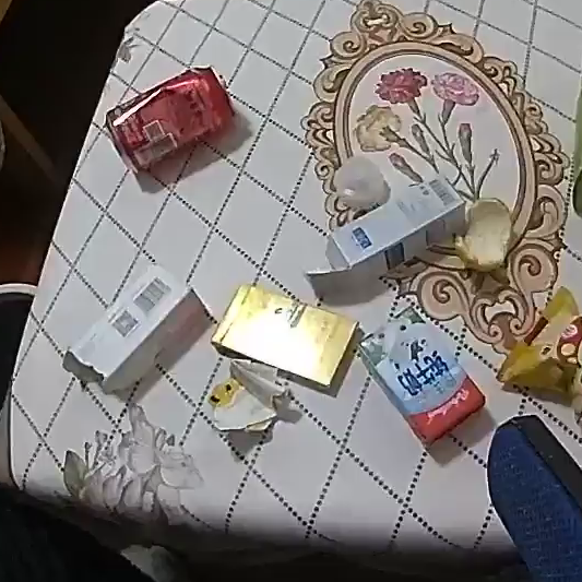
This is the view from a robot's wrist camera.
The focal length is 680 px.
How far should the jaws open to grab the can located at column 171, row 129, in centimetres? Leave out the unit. 6.1
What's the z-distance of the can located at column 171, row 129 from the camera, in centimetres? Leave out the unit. 60.6
